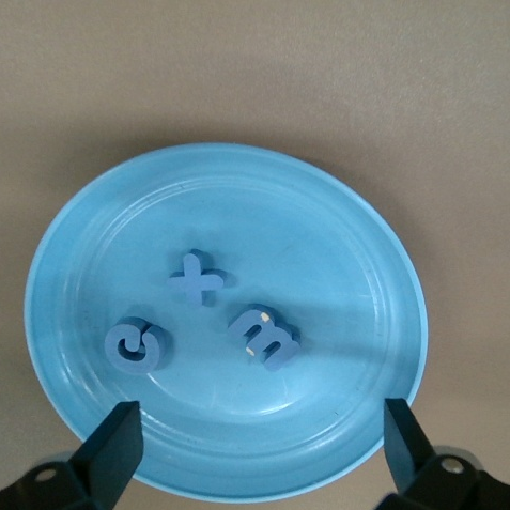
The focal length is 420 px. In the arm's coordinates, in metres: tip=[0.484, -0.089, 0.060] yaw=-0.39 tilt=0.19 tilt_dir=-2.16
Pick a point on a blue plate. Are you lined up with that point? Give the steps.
Blue plate: at (238, 432)
Going straight down, the gripper lands at: (272, 340)
Gap right in the image: about -0.021 m
Gap up in the image: about -0.063 m
Image right, in the arm's axes = (cos(yaw), sin(yaw)) = (cos(-0.39), sin(-0.39)) = (0.925, -0.380)
Image up, in the arm's axes = (-sin(yaw), cos(yaw)) = (0.380, 0.925)
Move = gap right * image right + gap up * image up = -0.021 * (0.925, -0.380) + (-0.063) * (0.380, 0.925) = (-0.043, -0.050) m
Goal = tip + move = (0.484, -0.089) + (-0.043, -0.050) = (0.441, -0.139) m
Length of the move = sqrt((-0.043)^2 + (-0.050)^2) = 0.066 m
Lined up (within 0.02 m)? 0.066 >= 0.02, so no
